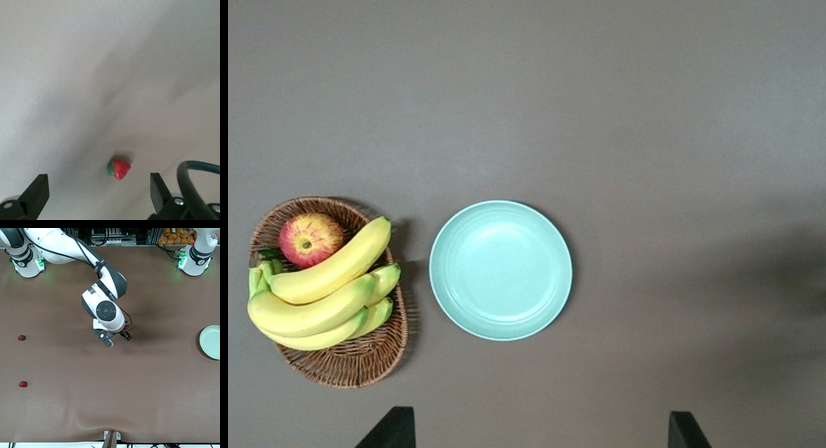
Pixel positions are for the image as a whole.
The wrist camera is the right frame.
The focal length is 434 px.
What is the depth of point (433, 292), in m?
0.60
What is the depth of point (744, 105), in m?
0.57
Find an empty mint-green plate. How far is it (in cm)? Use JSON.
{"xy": [500, 270], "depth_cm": 61.8}
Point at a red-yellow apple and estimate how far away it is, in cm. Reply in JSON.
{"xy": [312, 239], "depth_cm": 54.8}
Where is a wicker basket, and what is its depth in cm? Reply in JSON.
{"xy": [343, 368], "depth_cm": 64.1}
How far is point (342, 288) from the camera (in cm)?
54.0
